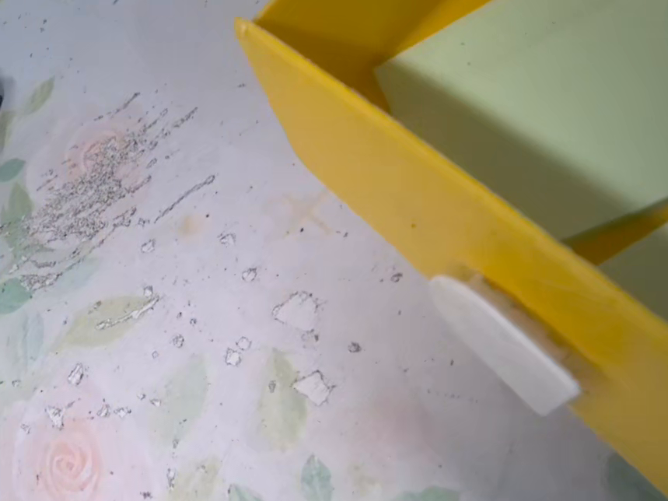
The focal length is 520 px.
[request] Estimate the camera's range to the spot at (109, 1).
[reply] 361 mm.
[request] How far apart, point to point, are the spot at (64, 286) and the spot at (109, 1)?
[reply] 198 mm.
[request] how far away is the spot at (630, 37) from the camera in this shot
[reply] 183 mm.
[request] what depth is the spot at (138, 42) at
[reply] 341 mm.
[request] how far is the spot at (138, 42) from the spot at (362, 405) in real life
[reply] 258 mm.
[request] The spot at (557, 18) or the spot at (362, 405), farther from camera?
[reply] The spot at (362, 405).
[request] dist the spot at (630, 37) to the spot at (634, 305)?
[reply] 107 mm.
